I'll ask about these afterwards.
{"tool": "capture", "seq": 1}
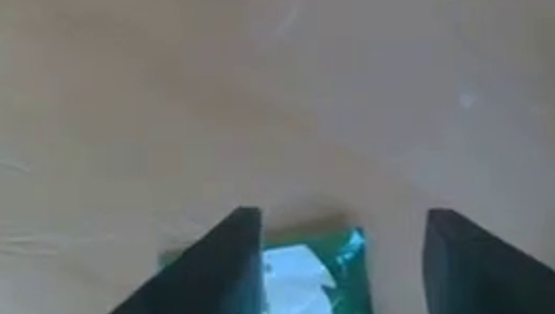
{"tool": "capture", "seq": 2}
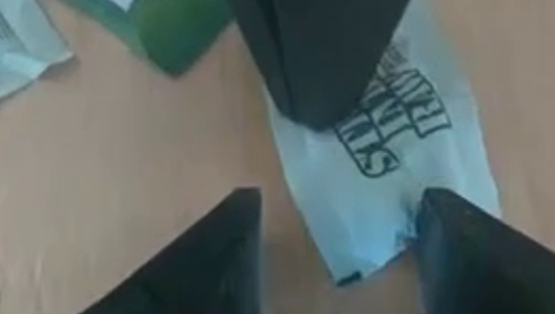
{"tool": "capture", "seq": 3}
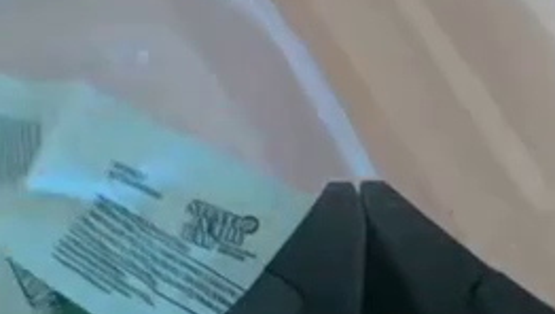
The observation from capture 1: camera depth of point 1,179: 0.121 metres
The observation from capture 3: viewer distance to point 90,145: 0.167 metres
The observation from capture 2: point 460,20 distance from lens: 0.131 metres
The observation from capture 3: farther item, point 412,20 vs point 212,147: Point 412,20
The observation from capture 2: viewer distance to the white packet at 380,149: 0.114 metres
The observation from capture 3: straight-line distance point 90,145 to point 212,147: 0.039 metres
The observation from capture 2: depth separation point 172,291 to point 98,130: 0.050 metres
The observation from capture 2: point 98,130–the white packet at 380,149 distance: 0.049 metres
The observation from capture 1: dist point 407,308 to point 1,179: 0.079 metres
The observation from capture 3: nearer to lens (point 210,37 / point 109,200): Point 109,200
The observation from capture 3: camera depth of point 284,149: 0.204 metres
